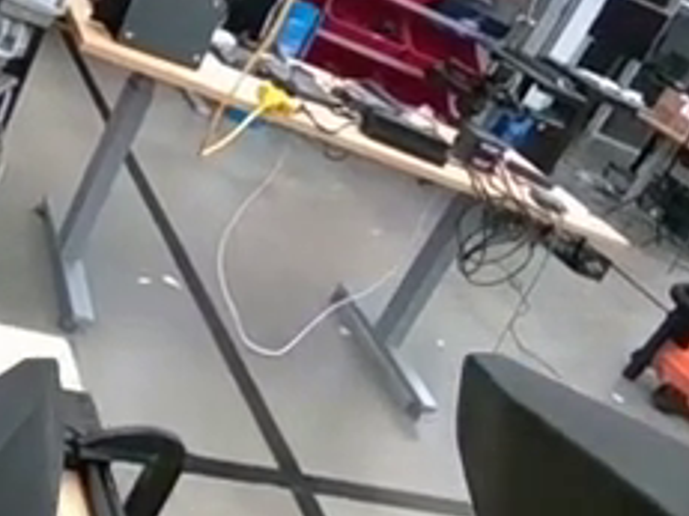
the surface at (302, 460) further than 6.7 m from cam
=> Nope.
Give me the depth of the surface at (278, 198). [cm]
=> 453.7
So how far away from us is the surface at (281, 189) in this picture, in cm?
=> 467.5
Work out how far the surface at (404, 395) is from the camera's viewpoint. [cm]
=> 334.1
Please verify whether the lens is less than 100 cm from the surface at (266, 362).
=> Nope.
